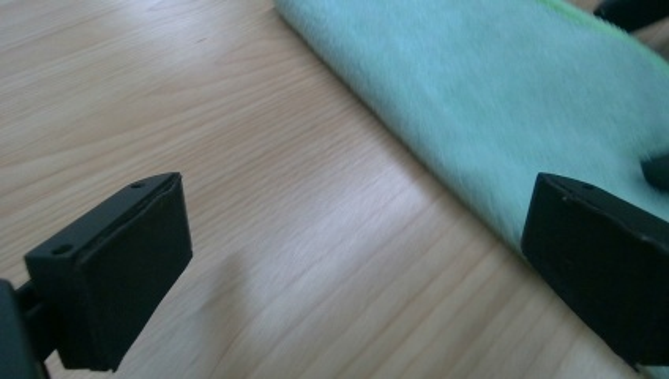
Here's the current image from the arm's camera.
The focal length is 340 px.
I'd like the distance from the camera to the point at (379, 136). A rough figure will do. 14cm.
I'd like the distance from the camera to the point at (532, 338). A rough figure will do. 11cm.
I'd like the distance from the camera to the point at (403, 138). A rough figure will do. 14cm.
